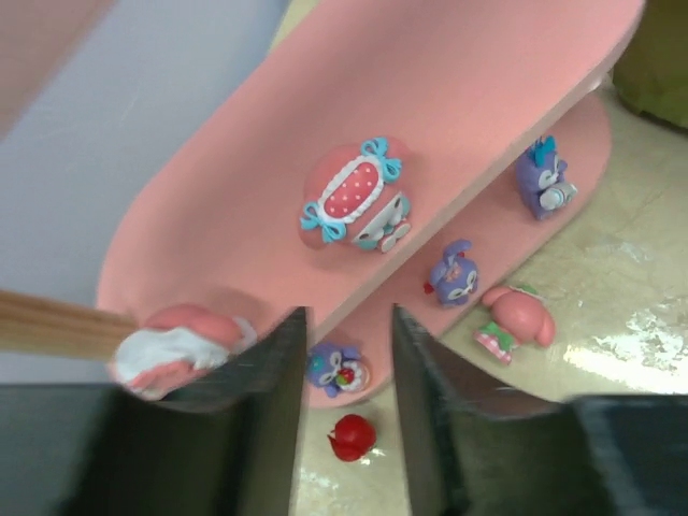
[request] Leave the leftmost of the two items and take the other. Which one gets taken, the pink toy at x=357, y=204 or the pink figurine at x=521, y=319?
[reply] The pink figurine.
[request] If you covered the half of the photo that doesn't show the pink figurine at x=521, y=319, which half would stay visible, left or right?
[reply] Right.
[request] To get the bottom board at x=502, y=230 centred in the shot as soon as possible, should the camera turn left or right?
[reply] Right.
